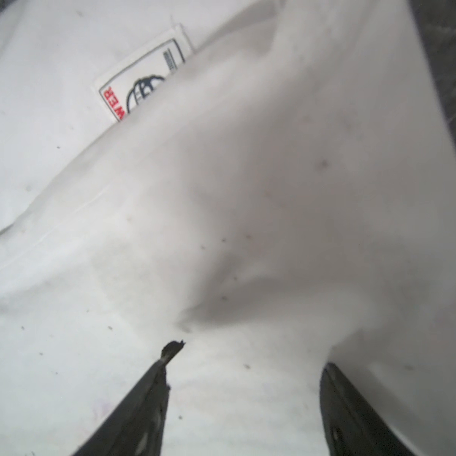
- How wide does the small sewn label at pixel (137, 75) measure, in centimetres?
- 1.4 cm
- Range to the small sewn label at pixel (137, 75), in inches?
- 3.6 in
